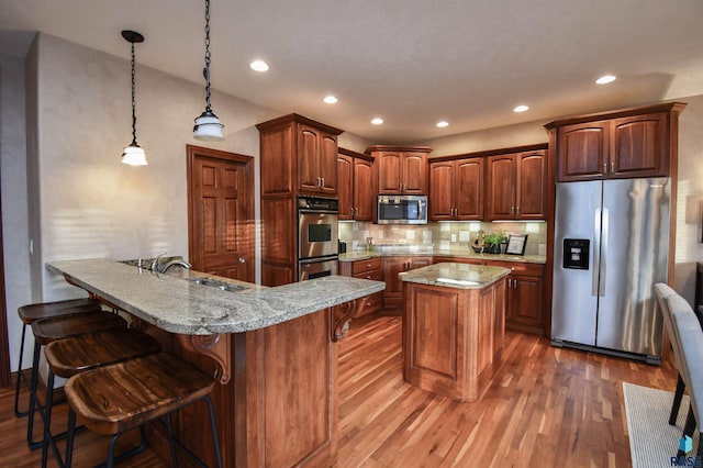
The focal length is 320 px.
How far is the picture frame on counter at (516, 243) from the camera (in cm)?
457.0
